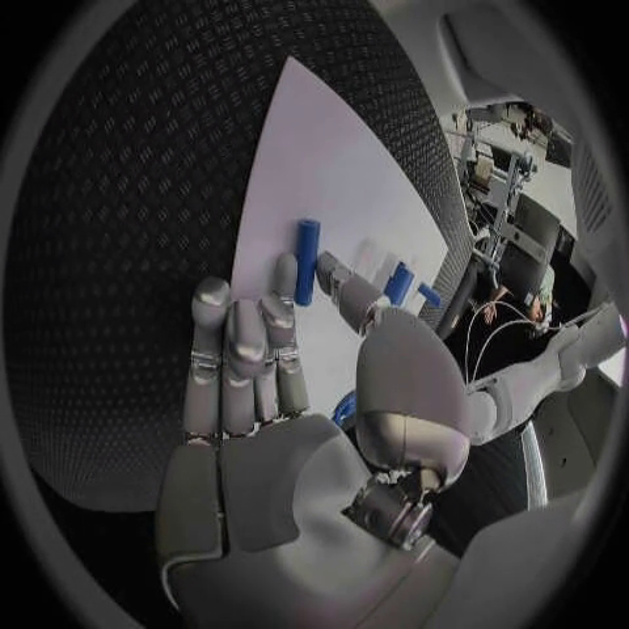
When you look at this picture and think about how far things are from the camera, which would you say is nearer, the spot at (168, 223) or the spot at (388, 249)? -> the spot at (168, 223)
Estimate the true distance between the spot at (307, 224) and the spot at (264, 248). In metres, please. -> 0.031 m
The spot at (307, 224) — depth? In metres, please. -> 0.107 m
